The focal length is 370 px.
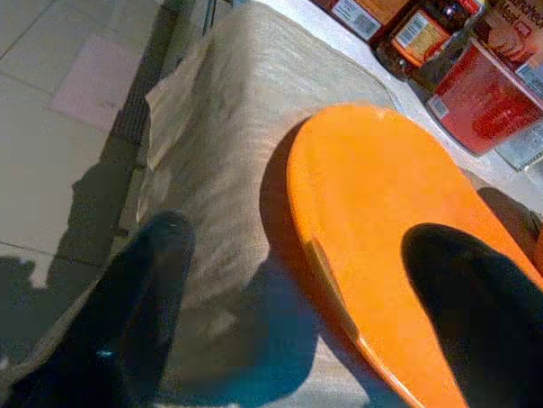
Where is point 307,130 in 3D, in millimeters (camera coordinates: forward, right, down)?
(201, 20, -40)

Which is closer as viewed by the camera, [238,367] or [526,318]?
[526,318]

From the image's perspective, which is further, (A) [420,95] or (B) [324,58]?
(A) [420,95]

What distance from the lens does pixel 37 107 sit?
102.9 cm

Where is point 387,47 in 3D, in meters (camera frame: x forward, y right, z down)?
(0.443, 0.141, -0.191)

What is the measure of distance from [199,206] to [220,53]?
0.495ft

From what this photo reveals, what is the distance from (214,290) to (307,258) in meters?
0.040

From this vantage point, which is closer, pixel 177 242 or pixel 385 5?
pixel 177 242

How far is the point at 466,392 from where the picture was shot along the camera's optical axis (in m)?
0.076

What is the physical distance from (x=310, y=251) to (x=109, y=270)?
8.7cm

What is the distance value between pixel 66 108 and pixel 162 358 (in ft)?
3.955

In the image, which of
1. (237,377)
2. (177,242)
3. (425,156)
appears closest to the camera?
(177,242)

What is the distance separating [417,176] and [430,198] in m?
0.018

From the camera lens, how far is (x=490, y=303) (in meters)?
0.070

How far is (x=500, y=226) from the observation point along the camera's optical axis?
297 millimetres

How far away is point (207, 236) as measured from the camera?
17.1cm

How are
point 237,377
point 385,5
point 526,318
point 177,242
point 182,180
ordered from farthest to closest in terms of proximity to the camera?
1. point 385,5
2. point 182,180
3. point 237,377
4. point 177,242
5. point 526,318

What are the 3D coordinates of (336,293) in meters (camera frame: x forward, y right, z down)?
(0.139, 0.025, 0.034)

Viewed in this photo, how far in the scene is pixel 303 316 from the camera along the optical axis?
0.450 ft

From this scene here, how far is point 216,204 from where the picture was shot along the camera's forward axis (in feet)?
0.591

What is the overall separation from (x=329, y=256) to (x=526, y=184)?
0.504m

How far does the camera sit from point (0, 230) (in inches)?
31.91

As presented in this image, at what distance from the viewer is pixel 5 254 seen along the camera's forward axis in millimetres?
789
